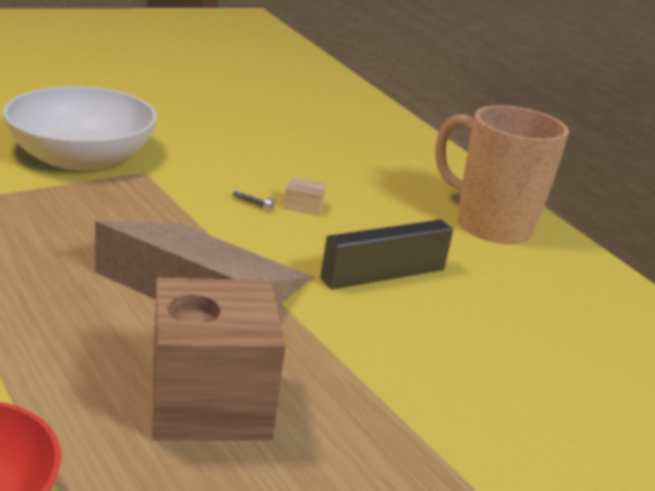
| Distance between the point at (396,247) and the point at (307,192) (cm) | 11.8 |
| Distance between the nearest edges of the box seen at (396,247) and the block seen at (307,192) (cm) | 9.2 |
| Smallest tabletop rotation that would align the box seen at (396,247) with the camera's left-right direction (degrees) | 29 |
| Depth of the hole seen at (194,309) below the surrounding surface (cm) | 1.1 |
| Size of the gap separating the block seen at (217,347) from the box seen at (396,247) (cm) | 11.4 |
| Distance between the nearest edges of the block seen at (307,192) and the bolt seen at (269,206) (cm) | 0.8 |
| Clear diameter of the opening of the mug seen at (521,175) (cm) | 7.0 |
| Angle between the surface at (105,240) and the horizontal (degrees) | 90 |
